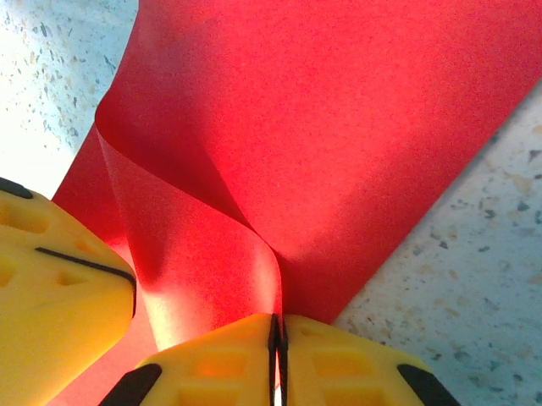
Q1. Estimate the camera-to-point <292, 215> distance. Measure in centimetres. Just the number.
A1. 8.1

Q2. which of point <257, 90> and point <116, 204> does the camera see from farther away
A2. point <116, 204>

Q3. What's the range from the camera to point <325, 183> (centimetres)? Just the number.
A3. 7.5

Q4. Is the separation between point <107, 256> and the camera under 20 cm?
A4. yes

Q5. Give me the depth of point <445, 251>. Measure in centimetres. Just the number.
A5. 6.8

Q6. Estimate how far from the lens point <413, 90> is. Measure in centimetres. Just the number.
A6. 6.3

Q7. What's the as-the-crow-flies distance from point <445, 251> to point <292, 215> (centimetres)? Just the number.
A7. 3.4

